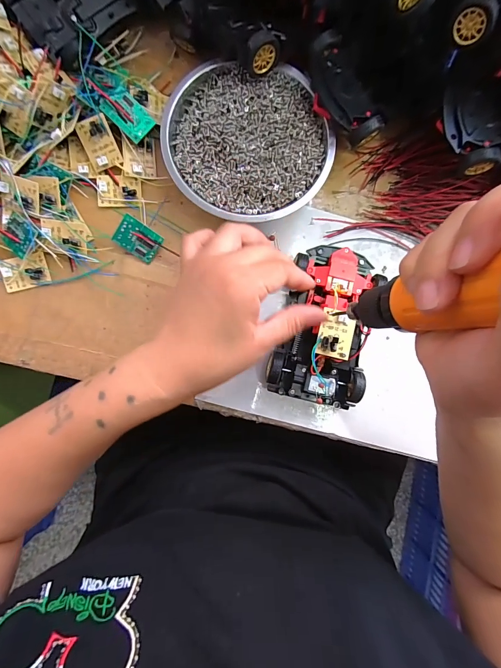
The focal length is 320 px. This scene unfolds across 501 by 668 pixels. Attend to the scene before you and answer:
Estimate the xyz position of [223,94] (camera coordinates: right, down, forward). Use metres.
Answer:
(-0.023, -0.203, 0.275)

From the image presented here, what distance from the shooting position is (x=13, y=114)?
0.923 feet

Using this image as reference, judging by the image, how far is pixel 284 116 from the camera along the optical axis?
279 millimetres

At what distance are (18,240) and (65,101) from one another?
13.3cm

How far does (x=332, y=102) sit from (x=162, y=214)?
17.4 centimetres

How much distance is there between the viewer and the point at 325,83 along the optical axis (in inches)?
10.33

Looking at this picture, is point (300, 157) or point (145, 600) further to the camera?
point (300, 157)

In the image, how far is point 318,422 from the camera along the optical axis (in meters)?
0.32

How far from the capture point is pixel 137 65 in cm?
31.3

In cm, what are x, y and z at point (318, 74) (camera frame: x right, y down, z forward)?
(5.5, -20.9, 26.1)

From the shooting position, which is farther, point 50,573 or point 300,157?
point 300,157

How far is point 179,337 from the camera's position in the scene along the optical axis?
208 mm

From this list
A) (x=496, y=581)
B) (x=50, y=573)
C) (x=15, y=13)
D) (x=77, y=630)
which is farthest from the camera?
(x=15, y=13)

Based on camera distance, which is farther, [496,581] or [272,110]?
[272,110]

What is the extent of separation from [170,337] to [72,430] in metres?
0.09

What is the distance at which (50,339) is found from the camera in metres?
0.30

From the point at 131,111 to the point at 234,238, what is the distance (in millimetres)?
174

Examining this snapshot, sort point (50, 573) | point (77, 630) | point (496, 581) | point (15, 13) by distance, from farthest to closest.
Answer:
point (15, 13) > point (496, 581) > point (50, 573) > point (77, 630)

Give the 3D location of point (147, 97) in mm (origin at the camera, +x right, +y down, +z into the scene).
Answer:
(-96, -221, 303)

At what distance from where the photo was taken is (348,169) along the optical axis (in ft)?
1.07

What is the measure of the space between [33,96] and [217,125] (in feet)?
0.52

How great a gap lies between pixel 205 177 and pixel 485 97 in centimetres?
24.0

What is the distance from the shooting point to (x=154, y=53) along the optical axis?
1.037 feet
